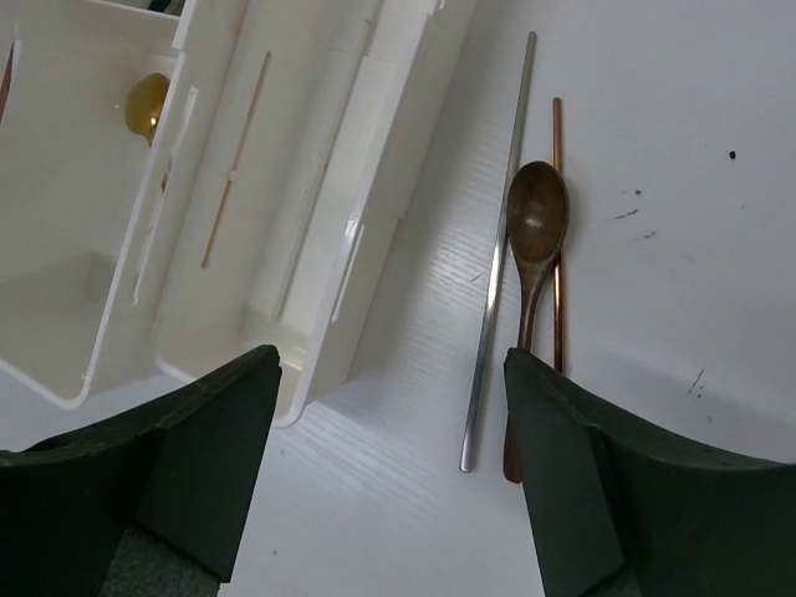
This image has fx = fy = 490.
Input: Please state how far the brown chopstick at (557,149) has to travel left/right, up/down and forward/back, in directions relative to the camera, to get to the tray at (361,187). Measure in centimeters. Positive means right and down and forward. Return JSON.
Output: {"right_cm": -9.7, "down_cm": 2.6, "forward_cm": -2.8}
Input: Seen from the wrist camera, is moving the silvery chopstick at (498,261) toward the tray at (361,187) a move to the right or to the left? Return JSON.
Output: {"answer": "left"}
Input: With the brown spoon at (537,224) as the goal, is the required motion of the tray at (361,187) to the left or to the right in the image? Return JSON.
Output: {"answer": "right"}
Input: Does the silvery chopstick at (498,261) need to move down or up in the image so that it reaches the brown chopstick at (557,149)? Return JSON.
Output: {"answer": "up"}
